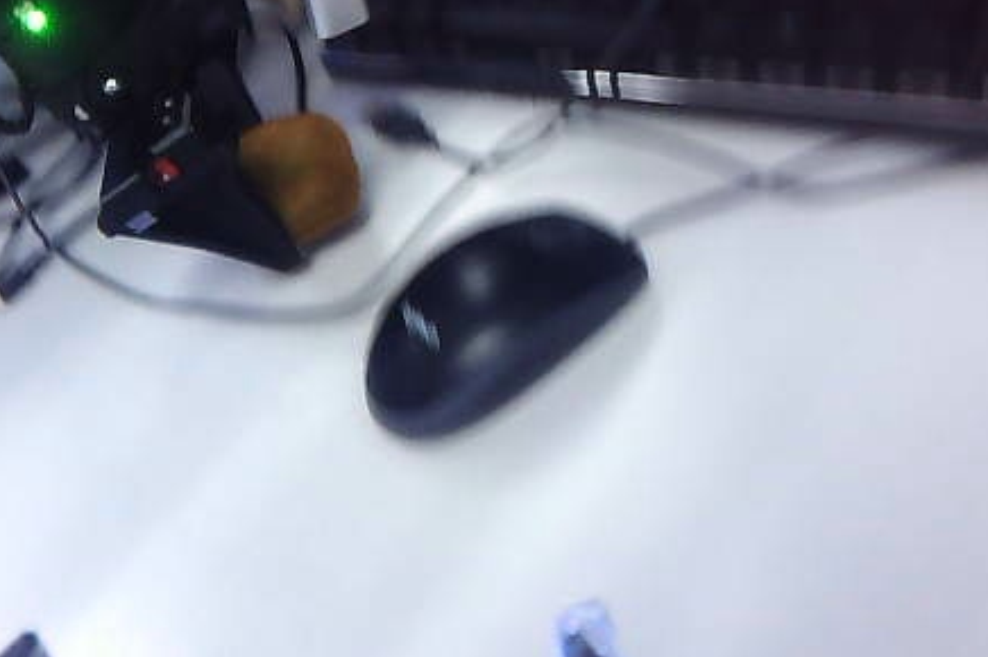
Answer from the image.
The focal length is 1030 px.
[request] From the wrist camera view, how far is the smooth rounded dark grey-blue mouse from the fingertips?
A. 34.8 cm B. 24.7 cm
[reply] B
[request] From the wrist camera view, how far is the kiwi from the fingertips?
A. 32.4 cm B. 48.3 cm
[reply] A
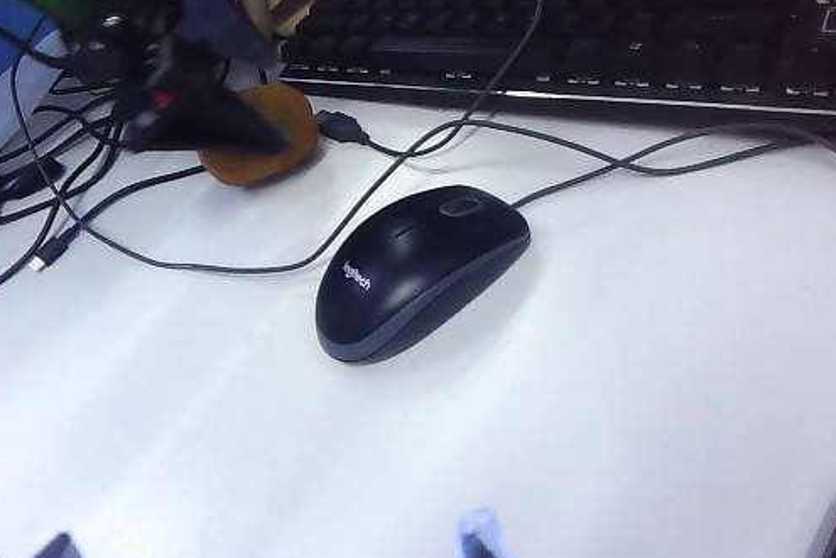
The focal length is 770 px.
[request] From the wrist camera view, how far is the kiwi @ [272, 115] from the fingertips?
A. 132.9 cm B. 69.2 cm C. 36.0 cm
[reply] C
